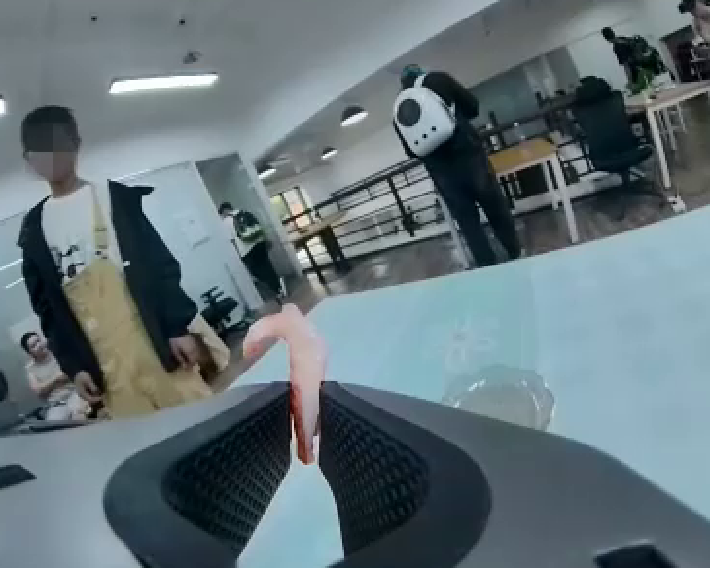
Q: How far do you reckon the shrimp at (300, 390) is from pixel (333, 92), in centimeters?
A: 378 cm
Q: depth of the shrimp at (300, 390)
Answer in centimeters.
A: 11 cm
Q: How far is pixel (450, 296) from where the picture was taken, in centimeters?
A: 71 cm
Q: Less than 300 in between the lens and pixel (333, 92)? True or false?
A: true
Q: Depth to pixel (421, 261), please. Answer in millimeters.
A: 3039 mm
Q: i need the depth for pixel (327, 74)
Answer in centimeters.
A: 299 cm
